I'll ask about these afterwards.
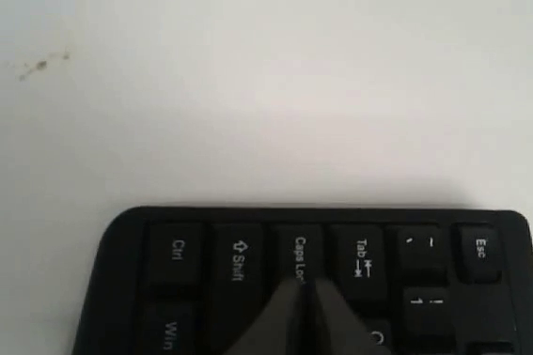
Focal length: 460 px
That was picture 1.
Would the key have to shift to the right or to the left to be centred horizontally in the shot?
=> left
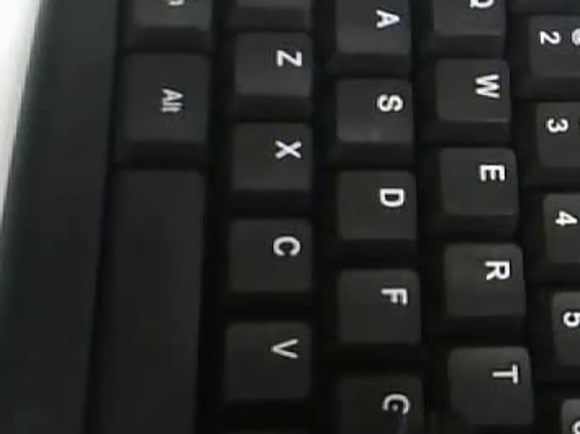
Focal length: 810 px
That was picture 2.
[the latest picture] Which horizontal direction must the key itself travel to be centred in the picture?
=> right
